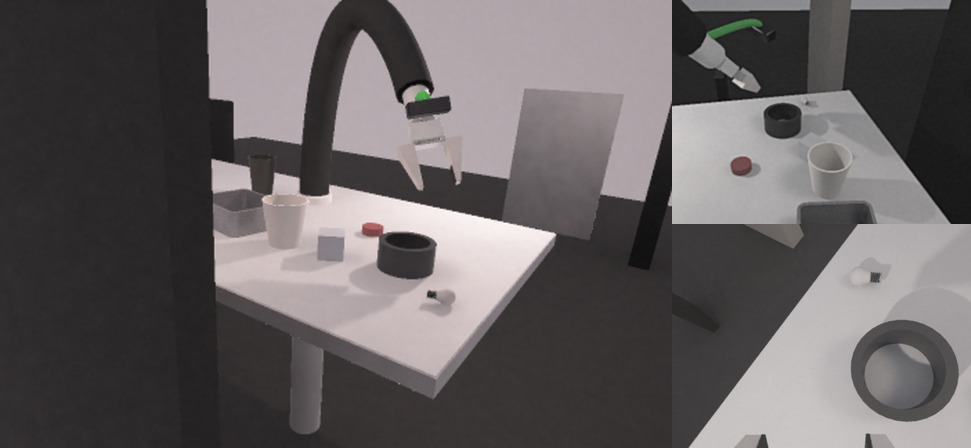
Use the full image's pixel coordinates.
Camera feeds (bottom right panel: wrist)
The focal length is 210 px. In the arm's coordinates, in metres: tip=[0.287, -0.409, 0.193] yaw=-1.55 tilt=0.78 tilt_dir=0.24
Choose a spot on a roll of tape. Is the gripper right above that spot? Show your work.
Roll of tape: at (925, 345)
Going straight down, the gripper lands at: (850, 423)
Offset right in the image ~ 0.086 m
Offset up in the image ~ 0.079 m
Image right, in the arm's axes = (cos(yaw), sin(yaw)) = (cos(-1.55), sin(-1.55)) = (0.021, -1.000)
Image up, in the arm's axes = (-sin(yaw), cos(yaw)) = (1.000, 0.021)
Move = offset right * image right + offset up * image up = 0.086 * (0.021, -1.000) + 0.079 * (1.000, 0.021) = (0.081, -0.084) m
Goal = tip + move = (0.287, -0.409) + (0.081, -0.084) = (0.368, -0.493) m
Distance to move = sqrt(0.081**2 + (-0.084)**2) = 0.117 m
Lined up (within 0.02 m)? 0.117 >= 0.02, so no
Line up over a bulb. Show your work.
Bulb: at (864, 276)
Going straight down, the gripper lands at: (850, 423)
Offset right in the image ~ 0.027 m
Offset up in the image ~ 0.177 m
Image right, in the arm's axes = (cos(yaw), sin(yaw)) = (cos(-1.55), sin(-1.55)) = (0.021, -1.000)
Image up, in the arm's axes = (-sin(yaw), cos(yaw)) = (1.000, 0.021)
Move = offset right * image right + offset up * image up = 0.027 * (0.021, -1.000) + 0.177 * (1.000, 0.021) = (0.178, -0.023) m
Goal = tip + move = (0.287, -0.409) + (0.178, -0.023) = (0.465, -0.432) m
Distance to move = sqrt(0.178**2 + (-0.023)**2) = 0.179 m
Already lined up (within 0.02 m)? 0.179 >= 0.02, so no
